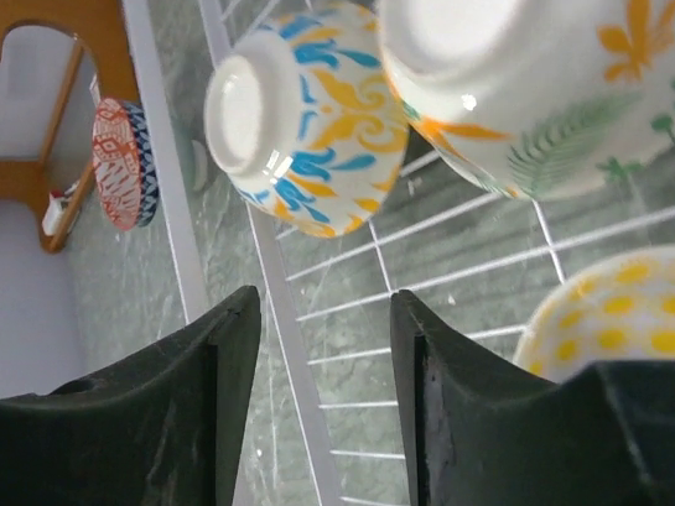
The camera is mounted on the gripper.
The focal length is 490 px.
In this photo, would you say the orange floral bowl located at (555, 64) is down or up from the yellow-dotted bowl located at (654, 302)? Up.
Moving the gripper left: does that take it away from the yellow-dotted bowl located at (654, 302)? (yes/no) Yes.
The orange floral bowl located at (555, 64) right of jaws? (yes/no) Yes.
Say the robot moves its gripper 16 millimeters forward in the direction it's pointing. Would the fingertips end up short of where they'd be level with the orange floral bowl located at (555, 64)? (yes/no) Yes.
